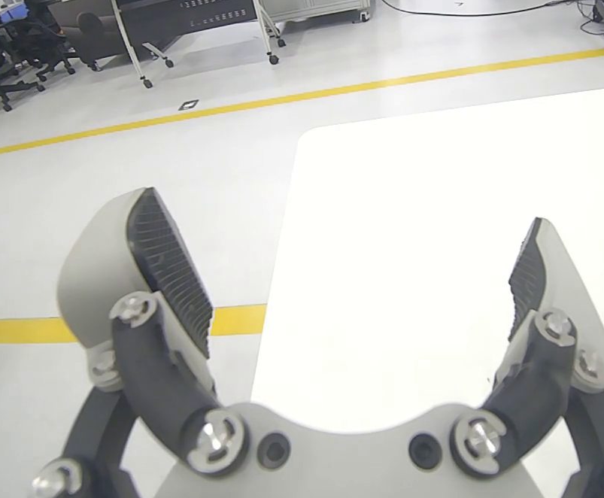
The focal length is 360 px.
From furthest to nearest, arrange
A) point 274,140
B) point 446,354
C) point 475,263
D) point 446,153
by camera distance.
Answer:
point 274,140, point 446,153, point 475,263, point 446,354

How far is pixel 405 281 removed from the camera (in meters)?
0.325

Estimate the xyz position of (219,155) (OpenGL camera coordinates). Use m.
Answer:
(-0.441, 0.499, -1.945)

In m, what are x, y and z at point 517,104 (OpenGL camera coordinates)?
(0.292, 0.196, -0.433)

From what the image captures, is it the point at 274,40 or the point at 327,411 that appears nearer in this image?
the point at 327,411

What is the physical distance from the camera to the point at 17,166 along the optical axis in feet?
8.374

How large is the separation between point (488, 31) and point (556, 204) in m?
2.478

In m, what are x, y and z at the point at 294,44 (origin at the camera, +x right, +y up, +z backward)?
(-0.077, 1.633, -2.734)

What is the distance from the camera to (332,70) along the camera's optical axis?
2258 mm

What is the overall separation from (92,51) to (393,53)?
289.4 cm

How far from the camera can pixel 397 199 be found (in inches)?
15.20

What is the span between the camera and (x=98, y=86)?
10.742ft

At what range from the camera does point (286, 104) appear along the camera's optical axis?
6.912 ft

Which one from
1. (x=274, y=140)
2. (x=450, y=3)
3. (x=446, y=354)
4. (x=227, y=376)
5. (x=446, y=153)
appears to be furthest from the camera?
(x=450, y=3)

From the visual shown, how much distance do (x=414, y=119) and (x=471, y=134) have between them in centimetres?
8.4

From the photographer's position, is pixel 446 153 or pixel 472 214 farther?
pixel 446 153

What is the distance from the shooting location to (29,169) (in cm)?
246.9

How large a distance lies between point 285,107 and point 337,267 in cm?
193.8

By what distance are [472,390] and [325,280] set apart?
0.514 ft

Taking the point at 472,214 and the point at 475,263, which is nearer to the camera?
the point at 475,263

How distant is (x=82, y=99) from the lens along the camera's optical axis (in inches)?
123.54

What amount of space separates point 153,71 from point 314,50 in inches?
58.83

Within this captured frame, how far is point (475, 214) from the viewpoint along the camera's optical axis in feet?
1.130
